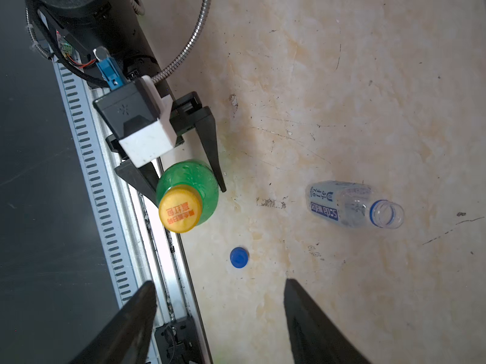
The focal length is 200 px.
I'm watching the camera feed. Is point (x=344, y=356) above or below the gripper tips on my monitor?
below
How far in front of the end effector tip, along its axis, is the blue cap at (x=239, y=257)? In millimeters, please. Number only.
210
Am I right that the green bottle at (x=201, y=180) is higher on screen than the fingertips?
yes
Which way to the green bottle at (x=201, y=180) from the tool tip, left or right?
left
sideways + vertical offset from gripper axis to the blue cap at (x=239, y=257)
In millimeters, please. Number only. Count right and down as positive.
[31, 196]
